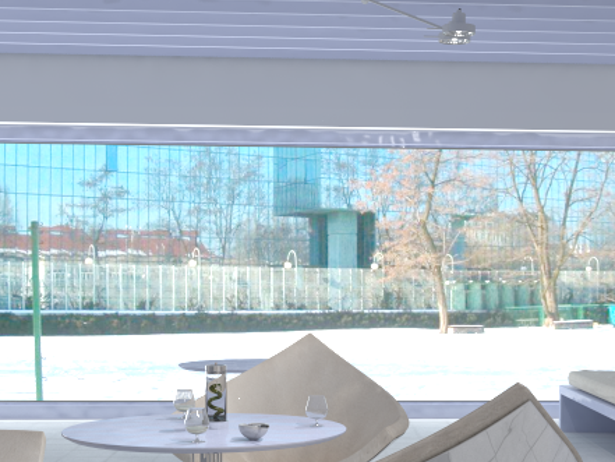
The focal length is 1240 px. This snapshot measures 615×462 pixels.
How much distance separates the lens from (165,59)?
335 inches

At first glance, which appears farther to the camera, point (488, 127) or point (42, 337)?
point (42, 337)

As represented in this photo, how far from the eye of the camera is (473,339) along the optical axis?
1020 cm

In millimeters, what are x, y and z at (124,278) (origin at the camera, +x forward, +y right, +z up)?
(10245, -1481, -394)

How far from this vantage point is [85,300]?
10.2 meters

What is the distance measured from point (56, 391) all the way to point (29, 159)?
1886 millimetres

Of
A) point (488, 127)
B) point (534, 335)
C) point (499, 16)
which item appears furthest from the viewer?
point (534, 335)

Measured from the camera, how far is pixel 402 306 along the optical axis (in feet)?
33.5

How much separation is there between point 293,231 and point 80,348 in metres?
1.98

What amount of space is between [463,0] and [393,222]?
3711 millimetres

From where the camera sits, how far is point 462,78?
849 cm

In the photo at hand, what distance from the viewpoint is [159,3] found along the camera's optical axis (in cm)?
709

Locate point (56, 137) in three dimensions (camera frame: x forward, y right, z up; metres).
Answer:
(8.65, -1.69, 0.62)

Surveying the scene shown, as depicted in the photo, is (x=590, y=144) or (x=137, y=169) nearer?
(x=590, y=144)

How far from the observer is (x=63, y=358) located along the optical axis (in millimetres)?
10227

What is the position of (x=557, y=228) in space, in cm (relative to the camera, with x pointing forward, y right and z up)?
(1022, 208, 3)

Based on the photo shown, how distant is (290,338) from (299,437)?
679 centimetres

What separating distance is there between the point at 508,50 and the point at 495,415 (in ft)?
19.2

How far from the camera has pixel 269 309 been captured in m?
10.2

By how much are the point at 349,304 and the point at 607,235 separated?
2236 millimetres

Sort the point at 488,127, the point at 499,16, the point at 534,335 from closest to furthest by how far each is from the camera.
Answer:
the point at 499,16
the point at 488,127
the point at 534,335

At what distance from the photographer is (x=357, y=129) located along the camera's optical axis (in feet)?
28.2
